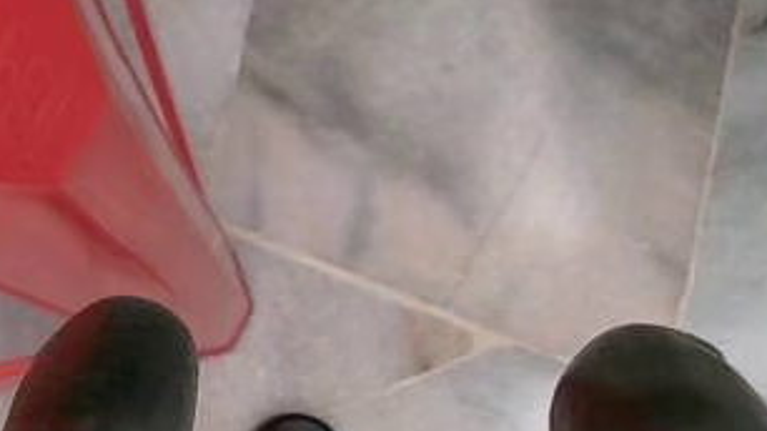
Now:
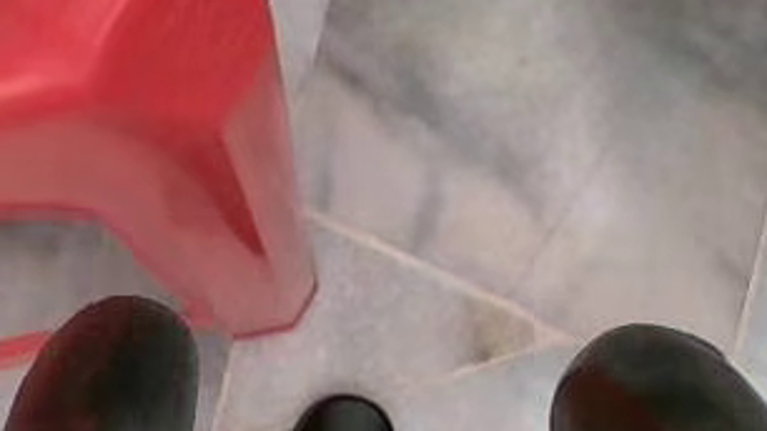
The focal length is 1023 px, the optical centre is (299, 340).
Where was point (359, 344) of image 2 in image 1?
[299, 362]
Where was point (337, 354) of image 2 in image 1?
[277, 373]
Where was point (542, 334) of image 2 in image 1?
[480, 340]
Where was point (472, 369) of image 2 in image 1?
[414, 380]
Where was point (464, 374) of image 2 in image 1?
[406, 386]
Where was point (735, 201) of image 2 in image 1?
[668, 196]
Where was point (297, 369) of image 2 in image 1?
[236, 391]
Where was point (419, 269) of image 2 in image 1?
[355, 283]
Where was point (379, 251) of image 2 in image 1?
[313, 268]
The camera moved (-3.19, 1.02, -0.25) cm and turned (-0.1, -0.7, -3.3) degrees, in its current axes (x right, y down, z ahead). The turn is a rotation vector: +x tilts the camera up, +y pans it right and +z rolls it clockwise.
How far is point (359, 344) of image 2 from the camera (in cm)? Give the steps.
Same point in image 1: (299, 362)
Lens distortion: small
Corrected for the turn = (299, 362) rotated by (0.1, 0.7, 3.3) degrees = (310, 361)
Disparity in x = 310 - 359 = -49 px
Pixels from centre = 310 - 299 = 11 px
Depth = (focal length * move right - pixels from centre * move ahead) / disparity = (1023 * (-3.19) - 11 * (-0.25)) / (-49) = (-3263.37 - (-2.75)) / (-49) = -3260.62 / (-49) = 66.5 cm
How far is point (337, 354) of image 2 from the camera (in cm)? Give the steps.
Same point in image 1: (277, 373)
Lens distortion: small
Corrected for the turn = (277, 373) rotated by (0.1, 0.7, 3.3) degrees = (288, 370)
Disparity in x = 288 - 337 = -49 px
Pixels from centre = 288 - 299 = -11 px
Depth = (focal length * move right - pixels from centre * move ahead) / disparity = (1023 * (-3.19) - (-11) * (-0.25)) / (-49) = (-3263.37 - 2.75) / (-49) = -3266.12 / (-49) = 66.7 cm
